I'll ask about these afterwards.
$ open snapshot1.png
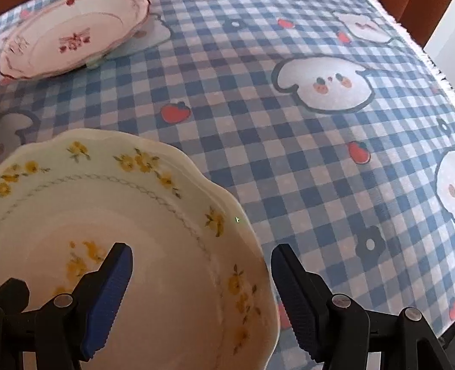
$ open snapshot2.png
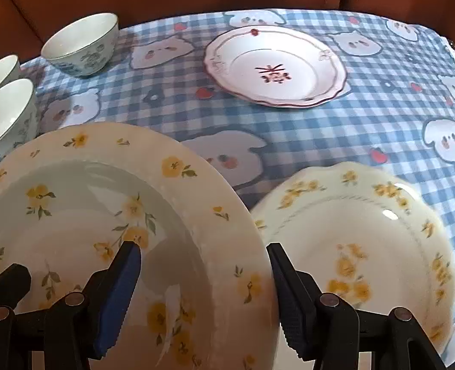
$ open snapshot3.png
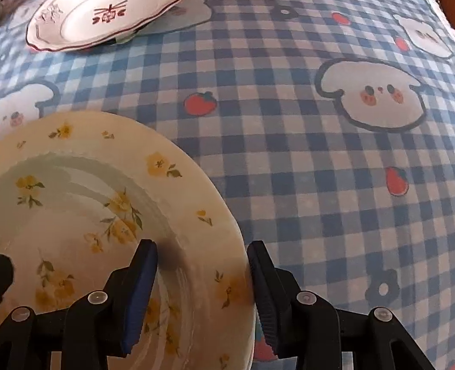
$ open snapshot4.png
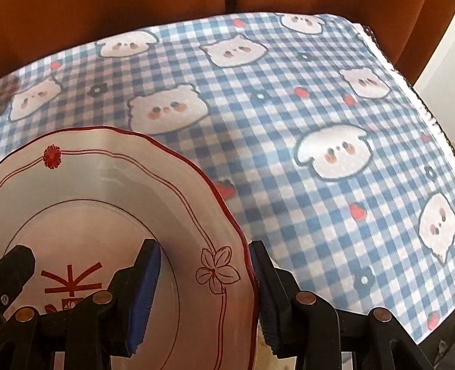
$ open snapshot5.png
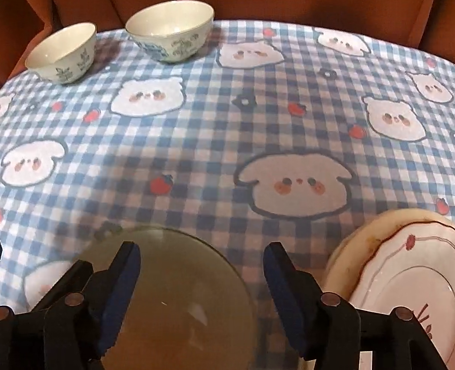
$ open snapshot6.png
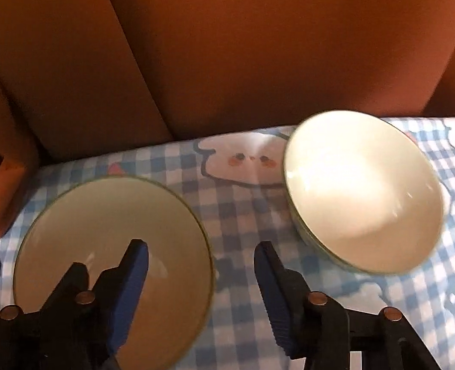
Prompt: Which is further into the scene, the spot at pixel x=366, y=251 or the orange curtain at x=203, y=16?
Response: the spot at pixel x=366, y=251

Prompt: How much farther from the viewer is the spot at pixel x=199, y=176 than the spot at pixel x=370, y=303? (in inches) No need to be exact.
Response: 3 inches

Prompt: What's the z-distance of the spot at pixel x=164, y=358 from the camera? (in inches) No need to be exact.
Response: 4 inches

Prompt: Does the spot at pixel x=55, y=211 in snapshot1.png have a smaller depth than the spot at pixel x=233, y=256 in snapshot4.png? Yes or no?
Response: no

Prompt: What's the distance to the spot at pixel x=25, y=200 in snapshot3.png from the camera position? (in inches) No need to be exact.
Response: 5 inches

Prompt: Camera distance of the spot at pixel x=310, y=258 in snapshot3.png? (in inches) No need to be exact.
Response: 6 inches

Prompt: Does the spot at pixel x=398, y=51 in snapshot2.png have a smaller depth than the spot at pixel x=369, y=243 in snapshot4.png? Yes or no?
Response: no

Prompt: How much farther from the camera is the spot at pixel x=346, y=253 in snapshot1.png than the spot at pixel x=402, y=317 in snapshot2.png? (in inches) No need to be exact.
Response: 4 inches

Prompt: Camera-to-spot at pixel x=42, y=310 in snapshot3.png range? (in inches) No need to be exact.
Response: 4 inches

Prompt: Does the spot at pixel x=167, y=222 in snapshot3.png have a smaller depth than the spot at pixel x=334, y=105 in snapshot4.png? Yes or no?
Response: yes

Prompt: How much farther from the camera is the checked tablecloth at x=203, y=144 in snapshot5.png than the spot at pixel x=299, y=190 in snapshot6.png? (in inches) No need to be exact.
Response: 4 inches

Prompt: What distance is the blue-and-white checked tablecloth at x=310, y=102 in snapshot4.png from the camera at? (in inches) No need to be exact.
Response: 14 inches

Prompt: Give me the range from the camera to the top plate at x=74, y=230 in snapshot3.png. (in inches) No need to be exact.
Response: 5 inches

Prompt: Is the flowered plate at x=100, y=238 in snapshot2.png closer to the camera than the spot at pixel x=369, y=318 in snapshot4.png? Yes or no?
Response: no

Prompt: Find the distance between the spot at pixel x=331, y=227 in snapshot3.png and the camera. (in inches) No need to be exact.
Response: 6 inches

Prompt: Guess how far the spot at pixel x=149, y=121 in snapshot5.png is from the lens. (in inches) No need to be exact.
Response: 12 inches

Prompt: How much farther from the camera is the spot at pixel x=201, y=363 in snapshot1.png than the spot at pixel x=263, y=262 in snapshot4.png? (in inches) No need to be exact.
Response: 1 inch

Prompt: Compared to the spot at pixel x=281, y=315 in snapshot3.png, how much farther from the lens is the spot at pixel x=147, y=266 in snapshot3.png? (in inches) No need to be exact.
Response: 1 inch

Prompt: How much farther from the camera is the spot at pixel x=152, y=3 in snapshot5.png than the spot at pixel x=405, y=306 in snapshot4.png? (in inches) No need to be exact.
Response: 6 inches

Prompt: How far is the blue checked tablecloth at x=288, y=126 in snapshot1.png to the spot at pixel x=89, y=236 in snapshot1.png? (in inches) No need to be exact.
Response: 7 inches

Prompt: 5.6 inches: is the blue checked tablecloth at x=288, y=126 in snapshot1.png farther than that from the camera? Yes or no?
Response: yes

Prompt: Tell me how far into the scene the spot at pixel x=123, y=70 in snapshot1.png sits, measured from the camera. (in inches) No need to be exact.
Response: 9 inches

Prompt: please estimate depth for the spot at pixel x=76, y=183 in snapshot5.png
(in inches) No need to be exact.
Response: 10 inches

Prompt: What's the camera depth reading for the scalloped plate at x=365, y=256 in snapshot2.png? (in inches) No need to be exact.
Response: 8 inches

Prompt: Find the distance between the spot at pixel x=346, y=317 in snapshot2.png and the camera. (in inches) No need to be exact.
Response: 3 inches

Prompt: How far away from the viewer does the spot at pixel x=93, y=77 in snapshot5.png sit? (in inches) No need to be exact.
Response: 14 inches

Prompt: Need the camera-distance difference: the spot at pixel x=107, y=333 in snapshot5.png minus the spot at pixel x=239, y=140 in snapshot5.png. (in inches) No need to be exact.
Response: -9 inches

